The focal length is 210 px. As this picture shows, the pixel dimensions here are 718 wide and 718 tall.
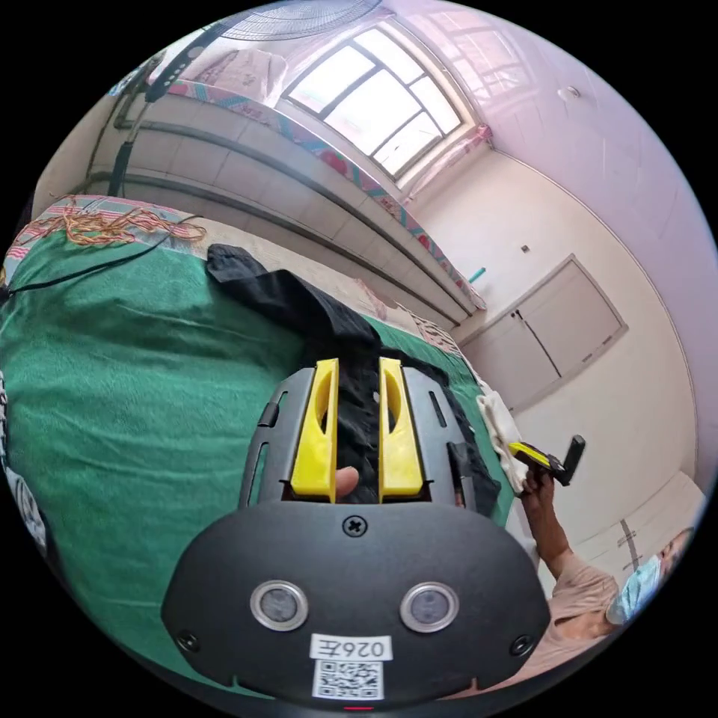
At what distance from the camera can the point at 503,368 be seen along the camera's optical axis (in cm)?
212.5

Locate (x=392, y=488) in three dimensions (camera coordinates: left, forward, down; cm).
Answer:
(-1.0, 6.2, 4.0)

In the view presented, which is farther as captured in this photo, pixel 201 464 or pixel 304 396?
pixel 201 464

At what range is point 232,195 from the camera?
2.002 feet

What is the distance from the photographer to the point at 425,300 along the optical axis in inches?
70.35

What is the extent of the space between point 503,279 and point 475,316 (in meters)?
0.60

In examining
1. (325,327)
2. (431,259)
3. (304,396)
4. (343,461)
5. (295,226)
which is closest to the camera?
(304,396)

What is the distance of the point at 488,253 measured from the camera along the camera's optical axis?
215.8 cm

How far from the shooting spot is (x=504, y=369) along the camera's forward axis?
2.12m

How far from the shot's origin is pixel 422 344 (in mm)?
746

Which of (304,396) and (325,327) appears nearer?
(304,396)

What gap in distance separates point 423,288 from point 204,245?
1609mm

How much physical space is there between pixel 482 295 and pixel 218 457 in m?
2.84

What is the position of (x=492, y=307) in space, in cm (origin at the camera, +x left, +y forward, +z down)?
(-158.1, 219.2, -71.8)

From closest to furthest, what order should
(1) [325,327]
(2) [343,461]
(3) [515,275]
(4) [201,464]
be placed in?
1. (4) [201,464]
2. (2) [343,461]
3. (1) [325,327]
4. (3) [515,275]

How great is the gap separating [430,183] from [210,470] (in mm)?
3690

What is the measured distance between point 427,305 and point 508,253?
4.737ft

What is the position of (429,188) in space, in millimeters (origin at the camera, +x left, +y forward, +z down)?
(-1019, 2366, -2662)

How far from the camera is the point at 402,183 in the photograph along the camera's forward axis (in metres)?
2.25

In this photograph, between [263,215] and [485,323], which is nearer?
[263,215]

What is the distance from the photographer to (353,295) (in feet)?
2.06

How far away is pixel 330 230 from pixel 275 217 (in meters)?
0.29

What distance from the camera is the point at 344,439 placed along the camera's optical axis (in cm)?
28.2
